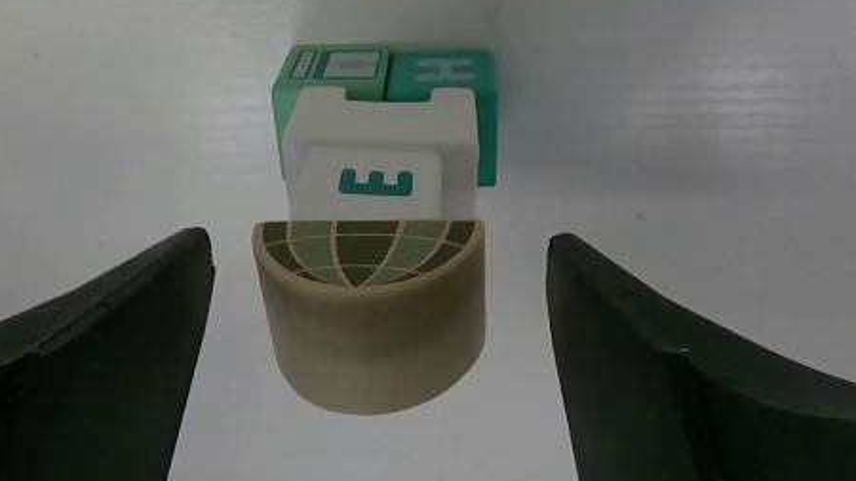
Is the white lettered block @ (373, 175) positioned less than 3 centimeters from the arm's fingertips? yes
